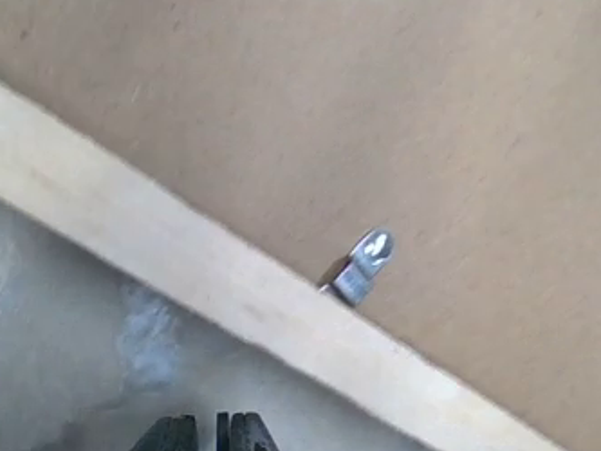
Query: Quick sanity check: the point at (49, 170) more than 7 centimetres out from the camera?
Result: yes
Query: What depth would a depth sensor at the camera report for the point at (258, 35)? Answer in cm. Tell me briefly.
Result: The point at (258, 35) sits 13.8 centimetres from the camera.
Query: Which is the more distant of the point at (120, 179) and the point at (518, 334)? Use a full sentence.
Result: Comparing how far the point at (120, 179) and the point at (518, 334) are from the camera, the farther is the point at (518, 334).
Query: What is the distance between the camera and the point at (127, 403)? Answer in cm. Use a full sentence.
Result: The estimated depth of the point at (127, 403) from the camera is 14.4 centimetres.
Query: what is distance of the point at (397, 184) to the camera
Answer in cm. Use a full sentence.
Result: The z-distance from the camera to the point at (397, 184) is 15.6 centimetres.
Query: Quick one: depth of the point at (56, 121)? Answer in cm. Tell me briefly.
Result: The depth of the point at (56, 121) is 11.4 centimetres.
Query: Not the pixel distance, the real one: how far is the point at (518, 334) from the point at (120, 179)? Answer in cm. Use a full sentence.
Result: The point at (120, 179) lies at a distance from the point at (518, 334) of about 10.1 centimetres.
